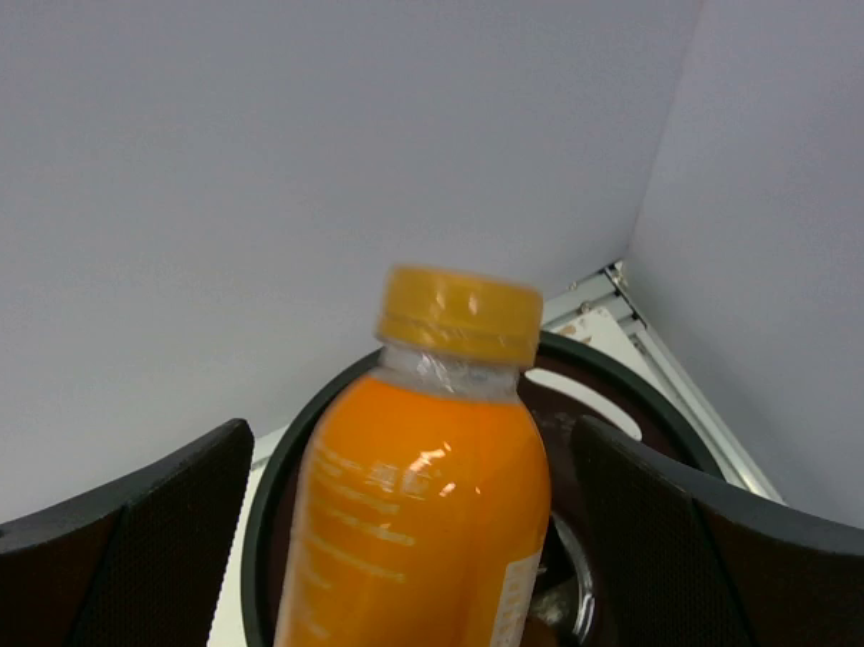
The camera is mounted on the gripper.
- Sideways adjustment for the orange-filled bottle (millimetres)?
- It comes to 3 millimetres right.
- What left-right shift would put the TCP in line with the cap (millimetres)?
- Around 10 millimetres right.
